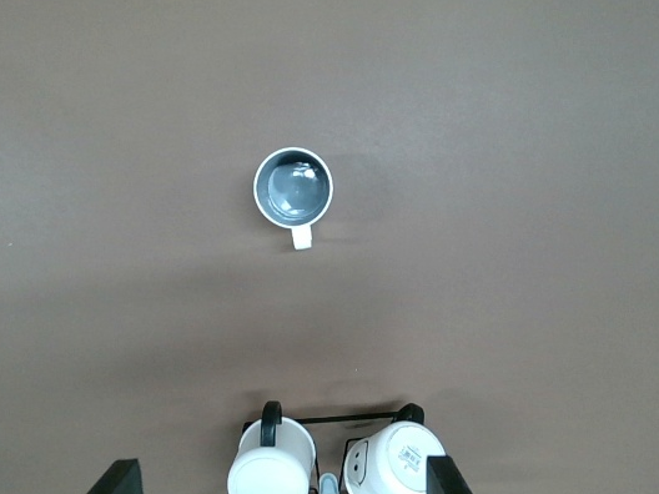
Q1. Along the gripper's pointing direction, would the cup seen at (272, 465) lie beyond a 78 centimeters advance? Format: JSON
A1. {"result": false}

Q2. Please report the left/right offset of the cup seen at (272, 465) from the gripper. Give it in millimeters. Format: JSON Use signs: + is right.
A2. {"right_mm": -31}

